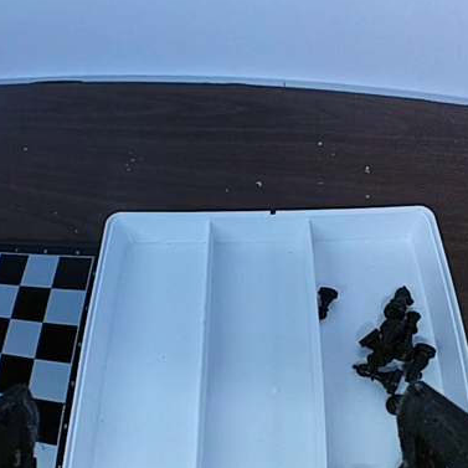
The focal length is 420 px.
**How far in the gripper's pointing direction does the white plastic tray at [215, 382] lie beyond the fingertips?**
14.2 cm

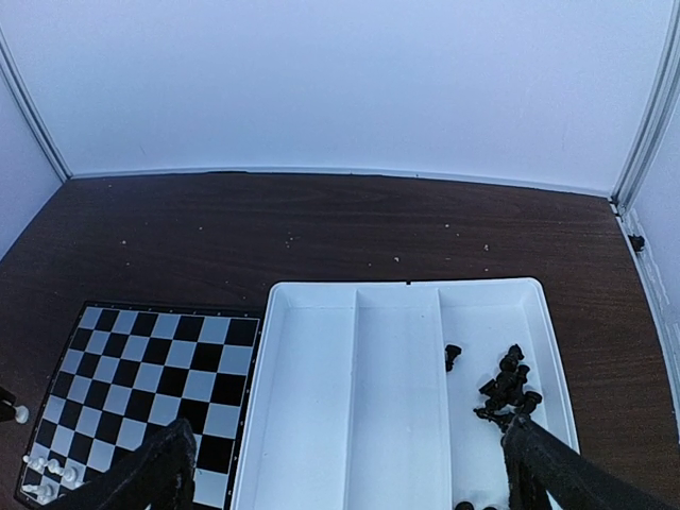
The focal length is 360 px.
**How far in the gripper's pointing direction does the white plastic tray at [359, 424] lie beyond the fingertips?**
14.4 cm

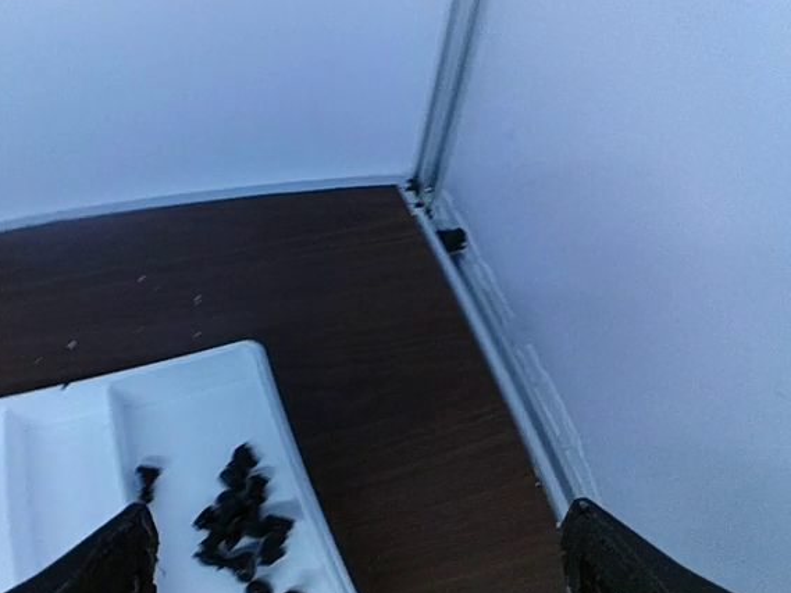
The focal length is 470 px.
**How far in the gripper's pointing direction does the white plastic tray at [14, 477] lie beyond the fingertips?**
10.7 cm

